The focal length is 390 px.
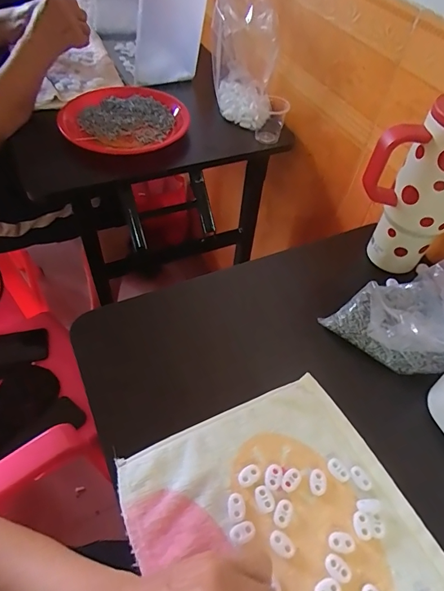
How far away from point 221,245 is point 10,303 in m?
0.527

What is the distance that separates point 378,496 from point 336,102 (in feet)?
2.117

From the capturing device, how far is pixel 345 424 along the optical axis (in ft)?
1.327

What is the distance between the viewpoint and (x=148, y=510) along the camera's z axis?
342 millimetres

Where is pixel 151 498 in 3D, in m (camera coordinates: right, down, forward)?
(-0.062, 0.180, 0.347)

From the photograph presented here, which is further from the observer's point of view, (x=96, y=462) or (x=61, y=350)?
(x=61, y=350)

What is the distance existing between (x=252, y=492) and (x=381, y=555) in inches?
4.63

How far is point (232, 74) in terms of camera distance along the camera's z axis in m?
0.829

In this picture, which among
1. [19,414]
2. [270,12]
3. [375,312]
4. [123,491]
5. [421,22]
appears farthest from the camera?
[19,414]

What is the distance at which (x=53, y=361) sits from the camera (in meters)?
0.926

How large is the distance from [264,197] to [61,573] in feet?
3.079

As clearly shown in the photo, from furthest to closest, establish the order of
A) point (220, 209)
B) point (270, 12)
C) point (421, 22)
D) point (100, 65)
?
point (220, 209) > point (100, 65) > point (270, 12) > point (421, 22)

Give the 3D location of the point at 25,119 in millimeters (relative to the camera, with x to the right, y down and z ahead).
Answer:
(-371, -333, 735)

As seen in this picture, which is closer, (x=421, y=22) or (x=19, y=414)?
(x=421, y=22)

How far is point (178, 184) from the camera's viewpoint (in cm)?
150.0

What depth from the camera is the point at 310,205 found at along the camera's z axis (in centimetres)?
82.8

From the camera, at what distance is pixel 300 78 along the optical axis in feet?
2.475

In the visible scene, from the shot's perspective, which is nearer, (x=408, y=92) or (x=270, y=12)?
(x=408, y=92)

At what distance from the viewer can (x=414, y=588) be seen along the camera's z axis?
0.319m

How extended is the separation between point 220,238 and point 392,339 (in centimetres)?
58.0

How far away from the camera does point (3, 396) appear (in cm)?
91.1

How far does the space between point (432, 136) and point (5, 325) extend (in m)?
0.948

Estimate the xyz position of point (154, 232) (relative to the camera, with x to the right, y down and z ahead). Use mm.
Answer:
(-266, -248, 1540)
